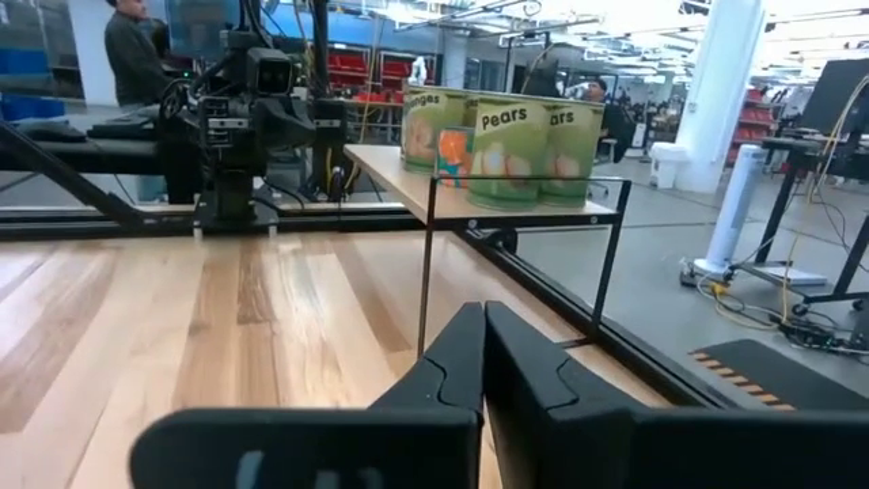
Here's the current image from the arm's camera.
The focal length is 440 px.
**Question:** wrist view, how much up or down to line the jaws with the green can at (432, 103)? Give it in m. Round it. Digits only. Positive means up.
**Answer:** 0.03

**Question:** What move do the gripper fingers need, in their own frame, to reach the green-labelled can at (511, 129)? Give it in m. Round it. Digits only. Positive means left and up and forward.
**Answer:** (-0.05, 0.02, 0.29)

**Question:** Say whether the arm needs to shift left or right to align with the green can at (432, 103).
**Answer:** left

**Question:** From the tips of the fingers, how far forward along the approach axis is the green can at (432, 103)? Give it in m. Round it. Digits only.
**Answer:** 0.43

